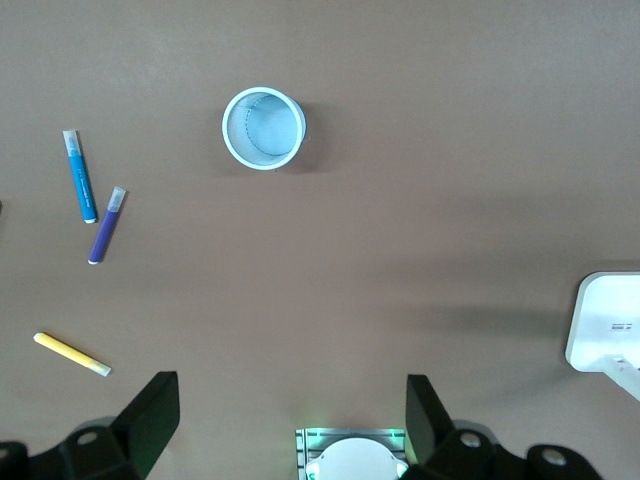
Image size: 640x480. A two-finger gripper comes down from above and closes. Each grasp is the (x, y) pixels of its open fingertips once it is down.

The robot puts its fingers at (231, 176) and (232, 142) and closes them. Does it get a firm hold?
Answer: No

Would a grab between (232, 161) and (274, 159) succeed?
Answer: No

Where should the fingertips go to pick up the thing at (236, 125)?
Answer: [[244, 179], [261, 140]]

